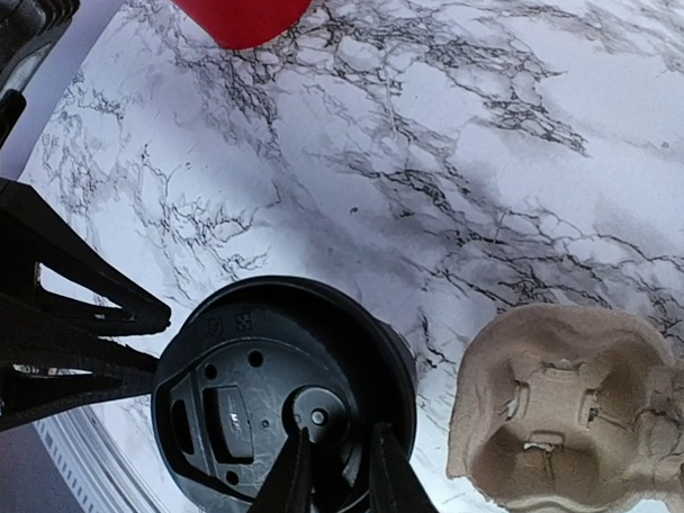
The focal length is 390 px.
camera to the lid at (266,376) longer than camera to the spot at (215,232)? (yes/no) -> No.
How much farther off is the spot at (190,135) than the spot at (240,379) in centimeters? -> Roughly 18.4 cm.
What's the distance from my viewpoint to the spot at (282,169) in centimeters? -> Roughly 25.2 cm.
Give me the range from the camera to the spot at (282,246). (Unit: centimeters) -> Roughly 24.3 cm.
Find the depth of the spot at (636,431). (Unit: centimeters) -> Roughly 12.8 cm.
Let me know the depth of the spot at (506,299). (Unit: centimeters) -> Roughly 19.4 cm.
